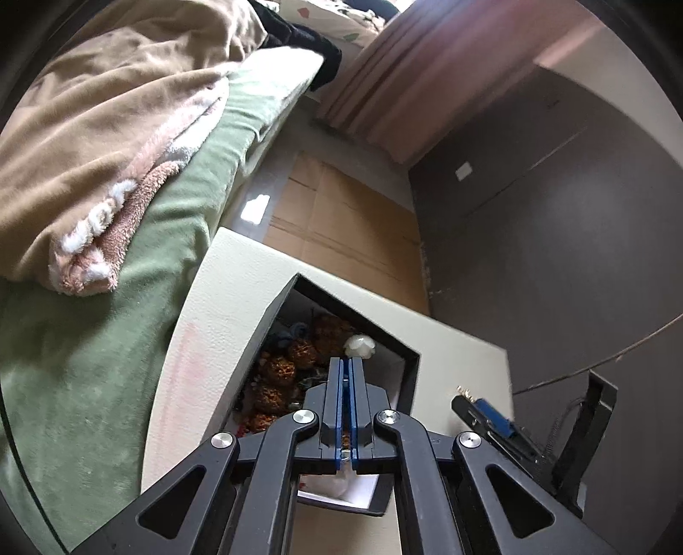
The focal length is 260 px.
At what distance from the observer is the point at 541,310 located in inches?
24.18

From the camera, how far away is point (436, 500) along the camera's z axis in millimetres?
44

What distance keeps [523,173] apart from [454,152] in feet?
1.708

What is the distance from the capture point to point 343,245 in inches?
36.82

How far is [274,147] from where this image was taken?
0.970 meters

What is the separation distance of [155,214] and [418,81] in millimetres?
1395

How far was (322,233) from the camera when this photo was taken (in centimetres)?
90.2

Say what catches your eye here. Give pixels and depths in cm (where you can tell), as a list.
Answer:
- tan blanket [107, 128]
- green sheet [107, 342]
- open black box [354, 318]: 16.5 cm

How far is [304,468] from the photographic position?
0.066 metres

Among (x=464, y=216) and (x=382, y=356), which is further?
(x=464, y=216)

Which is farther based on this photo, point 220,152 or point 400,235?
point 400,235

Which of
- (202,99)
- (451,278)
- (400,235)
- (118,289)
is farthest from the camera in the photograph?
(400,235)

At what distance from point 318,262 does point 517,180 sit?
2.742ft

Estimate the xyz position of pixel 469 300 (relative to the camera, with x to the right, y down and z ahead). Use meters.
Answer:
(0.455, 0.014, 0.874)

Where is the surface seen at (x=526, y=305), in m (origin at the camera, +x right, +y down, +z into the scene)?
(0.560, 0.026, 0.665)

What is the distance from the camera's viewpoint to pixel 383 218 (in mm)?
1149

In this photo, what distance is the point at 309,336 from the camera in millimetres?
164

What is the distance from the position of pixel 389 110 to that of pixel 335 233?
839 millimetres
